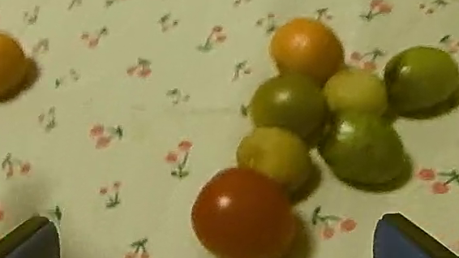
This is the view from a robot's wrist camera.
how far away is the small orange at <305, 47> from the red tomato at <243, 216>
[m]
0.084 m.
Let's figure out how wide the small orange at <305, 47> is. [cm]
3.2 cm.
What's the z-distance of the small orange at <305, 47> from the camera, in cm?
25.3 cm.
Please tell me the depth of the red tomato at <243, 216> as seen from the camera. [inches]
7.9 in.
